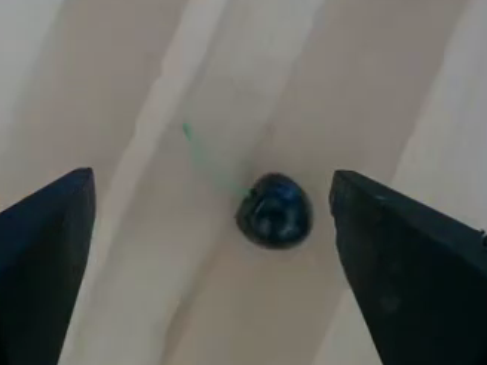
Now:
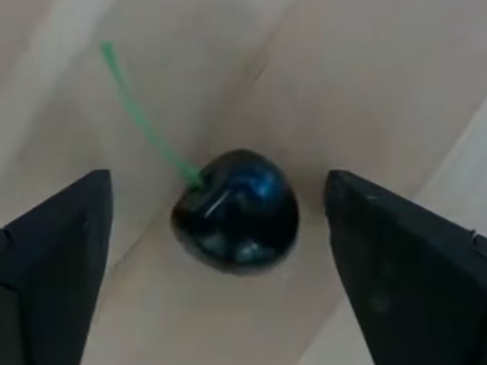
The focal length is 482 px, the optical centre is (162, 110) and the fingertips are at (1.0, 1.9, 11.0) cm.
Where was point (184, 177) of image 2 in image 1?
[239, 194]
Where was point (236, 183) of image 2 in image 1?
[272, 192]
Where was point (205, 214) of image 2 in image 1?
[255, 213]
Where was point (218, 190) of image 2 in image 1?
[261, 197]
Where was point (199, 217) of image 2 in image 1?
[252, 215]
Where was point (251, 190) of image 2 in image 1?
[281, 196]
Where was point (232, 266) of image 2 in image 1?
[274, 243]
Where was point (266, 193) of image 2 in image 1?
[291, 197]
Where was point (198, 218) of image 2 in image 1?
[251, 216]
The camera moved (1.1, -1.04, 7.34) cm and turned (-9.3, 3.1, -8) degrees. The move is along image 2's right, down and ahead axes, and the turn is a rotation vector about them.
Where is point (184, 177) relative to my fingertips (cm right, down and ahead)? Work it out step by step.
In image 1: (239, 194)
Lens distortion: small
With the camera's turn undone = (239, 194) rotated by (9.3, -3.1, 8) degrees = (205, 123)
Parallax in y = 123 - 177 = -54 px
Pixels from centre = 123 - 110 = 13 px
Depth = (focal length * move down - pixels from centre * move ahead) / parallax = (482 * (-1.04) - 13 * 7.34) / (-54) = (-501.28 - 95.42) / (-54) = -596.7 / (-54) = 11.1 cm
Right of the camera = (x - centre x) * depth / focal length = (184 - 162) * 11.1 / 482 = 0.5 cm
Down from the camera = (y - centre y) * depth / focal length = (177 - 110) * 11.1 / 482 = 1.5 cm
From the fingertips = (right, down, depth) - fingertips = (0.5, 1.5, 11.1) - (1.0, 1.9, 11.0) = (-0.5, -0.4, 0.1) cm
Between the fingers? yes
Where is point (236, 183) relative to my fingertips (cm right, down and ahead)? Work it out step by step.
In image 1: (272, 192)
Lens distortion: small
With the camera's turn undone = (272, 192) rotated by (9.3, -3.1, 8) degrees = (237, 125)
Parallax in y = 125 - 183 = -58 px
Pixels from centre = 125 - 110 = 15 px
Depth = (focal length * move down - pixels from centre * move ahead) / parallax = (482 * (-1.04) - 15 * 7.34) / (-58) = (-501.28 - 110.1) / (-58) = -611.38 / (-58) = 10.5 cm
Right of the camera = (x - centre x) * depth / focal length = (236 - 162) * 10.5 / 482 = 1.6 cm
Down from the camera = (y - centre y) * depth / focal length = (183 - 110) * 10.5 / 482 = 1.6 cm
From the fingertips = (right, down, depth) - fingertips = (1.6, 1.6, 10.5) - (1.0, 1.9, 11.0) = (0.6, -0.3, -0.5) cm
Between the fingers? yes
